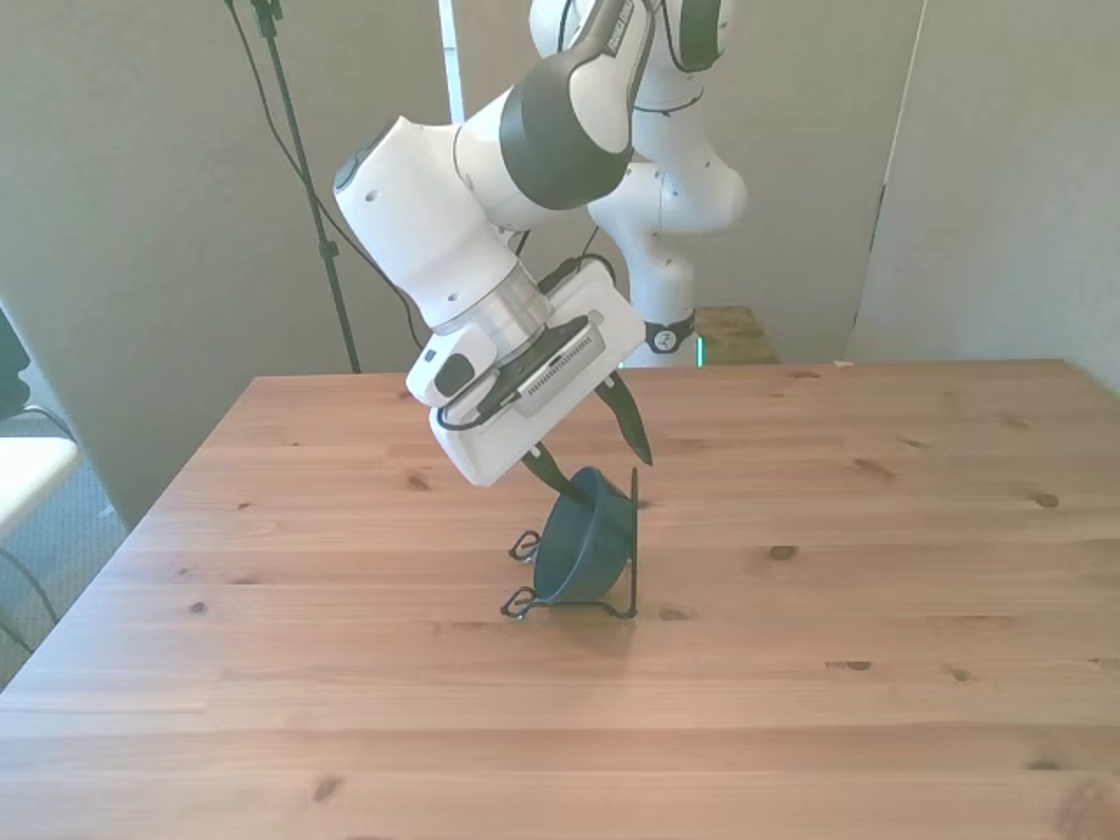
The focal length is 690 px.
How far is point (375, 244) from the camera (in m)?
0.48
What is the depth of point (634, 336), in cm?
58.4
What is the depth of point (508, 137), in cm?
47.0
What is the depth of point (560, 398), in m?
0.57
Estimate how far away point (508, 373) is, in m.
0.54
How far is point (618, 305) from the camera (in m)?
0.57
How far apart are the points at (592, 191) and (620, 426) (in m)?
0.21
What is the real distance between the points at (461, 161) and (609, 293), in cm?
15.5
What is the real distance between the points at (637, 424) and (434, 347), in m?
0.19
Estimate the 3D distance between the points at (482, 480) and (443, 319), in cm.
13.3
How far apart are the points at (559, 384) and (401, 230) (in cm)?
17.4
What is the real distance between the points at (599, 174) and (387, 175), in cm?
14.4
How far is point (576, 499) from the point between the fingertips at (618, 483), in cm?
4.9
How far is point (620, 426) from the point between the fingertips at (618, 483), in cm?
5.3
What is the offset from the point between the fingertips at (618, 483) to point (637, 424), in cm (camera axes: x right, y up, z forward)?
1.6, 5.4, -1.6
